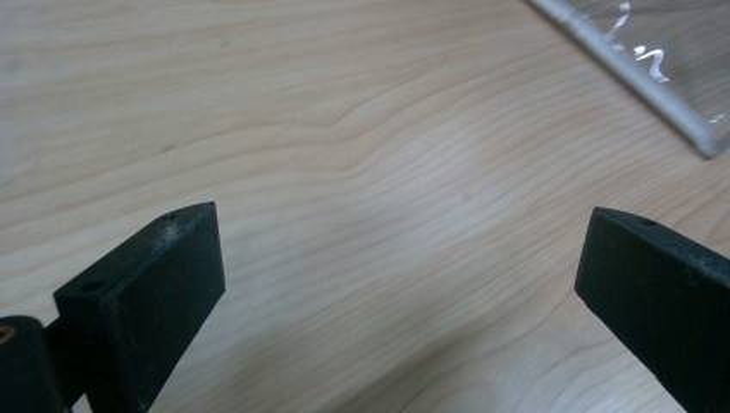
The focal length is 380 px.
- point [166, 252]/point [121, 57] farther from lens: point [121, 57]
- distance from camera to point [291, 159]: 159 mm
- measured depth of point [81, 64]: 176 mm
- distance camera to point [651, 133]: 190 mm
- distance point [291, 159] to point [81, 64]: 115 mm
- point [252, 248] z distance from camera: 136 mm
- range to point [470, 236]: 149 mm
